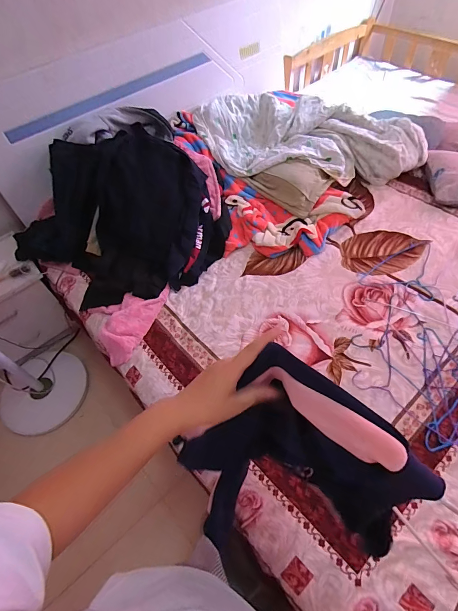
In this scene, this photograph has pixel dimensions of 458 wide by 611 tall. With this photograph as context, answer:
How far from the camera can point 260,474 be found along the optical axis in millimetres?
917

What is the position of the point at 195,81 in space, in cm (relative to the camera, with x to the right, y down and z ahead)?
(-17.7, -118.0, 171.7)

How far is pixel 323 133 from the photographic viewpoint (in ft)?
5.241

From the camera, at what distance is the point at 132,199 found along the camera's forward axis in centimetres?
137.4

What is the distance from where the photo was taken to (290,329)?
117.6 centimetres

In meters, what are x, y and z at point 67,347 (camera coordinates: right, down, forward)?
(-0.879, 0.230, 1.770)

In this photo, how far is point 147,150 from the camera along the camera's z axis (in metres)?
1.358

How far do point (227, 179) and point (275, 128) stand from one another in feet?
1.359

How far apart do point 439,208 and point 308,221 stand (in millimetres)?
638

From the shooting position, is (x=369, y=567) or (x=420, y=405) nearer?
(x=369, y=567)

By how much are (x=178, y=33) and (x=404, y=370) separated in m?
1.824

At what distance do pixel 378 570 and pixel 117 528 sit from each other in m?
0.986

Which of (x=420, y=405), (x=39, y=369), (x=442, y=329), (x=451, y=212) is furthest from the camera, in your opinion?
(x=39, y=369)

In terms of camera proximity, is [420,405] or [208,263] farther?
[208,263]

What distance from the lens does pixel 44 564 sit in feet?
1.023

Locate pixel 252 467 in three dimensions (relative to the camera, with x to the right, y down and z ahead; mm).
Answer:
(67, 462, 930)

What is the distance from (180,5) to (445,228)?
159.1 cm

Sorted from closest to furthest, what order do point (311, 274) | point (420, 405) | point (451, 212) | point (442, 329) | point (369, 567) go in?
point (369, 567) → point (420, 405) → point (442, 329) → point (311, 274) → point (451, 212)

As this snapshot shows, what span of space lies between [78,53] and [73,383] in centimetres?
150.3

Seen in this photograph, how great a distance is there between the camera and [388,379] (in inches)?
41.39

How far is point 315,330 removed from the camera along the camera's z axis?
116.5 centimetres

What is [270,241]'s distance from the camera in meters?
1.394
